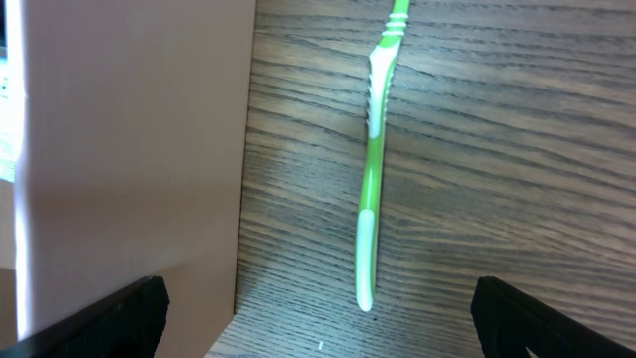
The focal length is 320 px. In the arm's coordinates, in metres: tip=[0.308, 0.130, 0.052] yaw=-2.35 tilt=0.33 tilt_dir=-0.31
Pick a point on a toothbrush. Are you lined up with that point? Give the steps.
Toothbrush: pixel (383, 58)
Going straight down, the gripper lands at: (335, 232)
Gap right in the image ≈ 0.020 m
Gap up in the image ≈ 0.078 m
Image right, in the arm's axes = (cos(yaw), sin(yaw)) = (cos(-2.35), sin(-2.35)) = (-0.703, -0.711)
Image up, in the arm's axes = (-sin(yaw), cos(yaw)) = (0.711, -0.703)
Move = gap right × image right + gap up × image up = 0.020 × (-0.703, -0.711) + 0.078 × (0.711, -0.703) = (0.041, -0.069) m
Target = tip + move = (0.308, 0.130) + (0.041, -0.069) = (0.349, 0.061) m
Distance to move = √(0.041² + (-0.069)²) = 0.080 m
Lined up (within 0.02 m)? 0.080 ≥ 0.02, so no
